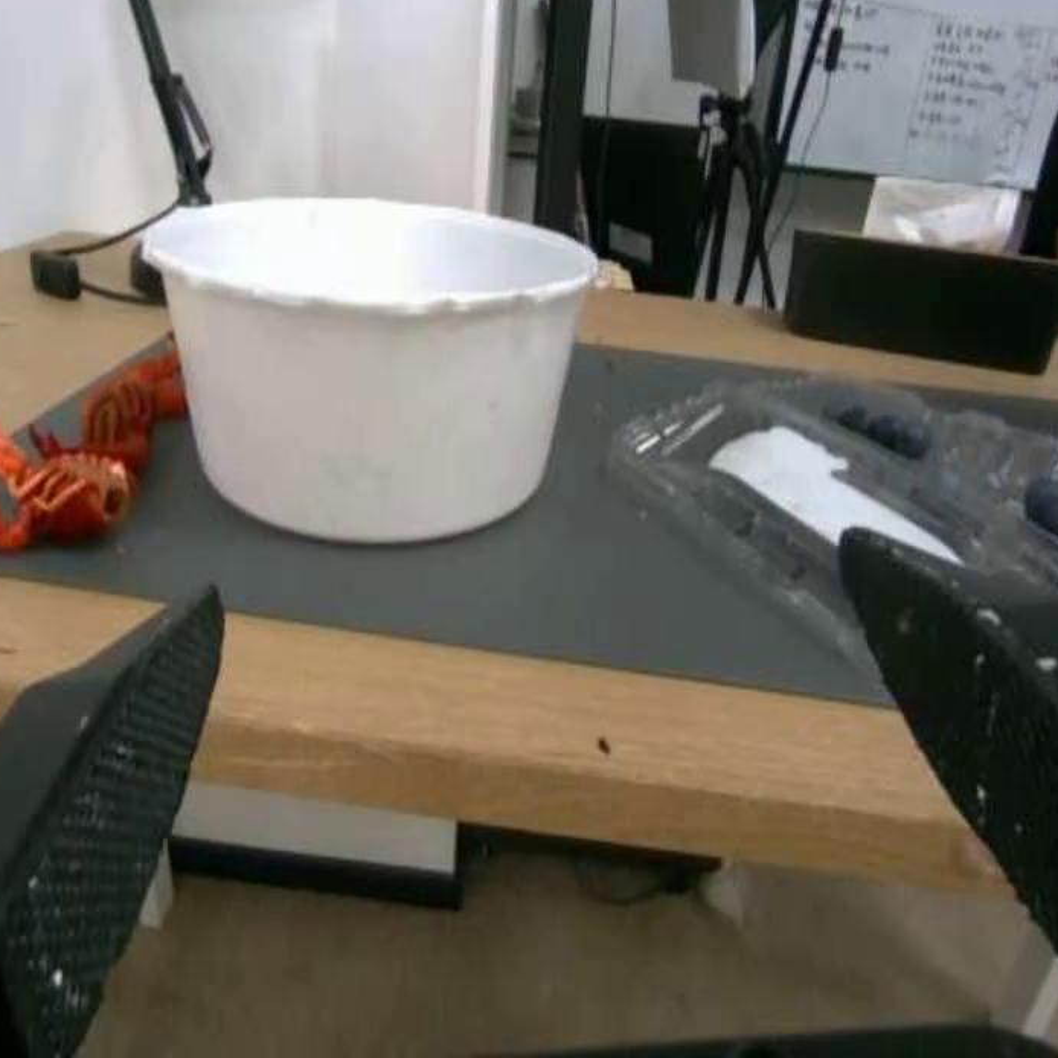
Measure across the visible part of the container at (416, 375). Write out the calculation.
Physical size ≈ 17.2 cm
Edge pixels: (180, 351), (559, 391)
Size in the image = √((559 − 180)² + (391 − 351)²) = 381 px
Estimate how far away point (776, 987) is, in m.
1.13
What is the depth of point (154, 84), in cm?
69.6
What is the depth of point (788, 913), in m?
1.23
